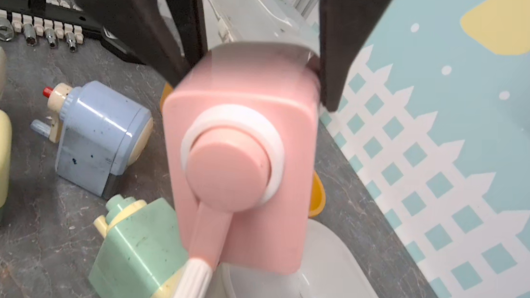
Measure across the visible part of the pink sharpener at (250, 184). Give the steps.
Actual size: about 5.1 cm
Endpoints: (172, 184), (311, 184)
Size in the image = 311 - 172 = 139 px
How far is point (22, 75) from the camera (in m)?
0.362
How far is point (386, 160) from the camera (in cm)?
60.1
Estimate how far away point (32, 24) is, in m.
0.407
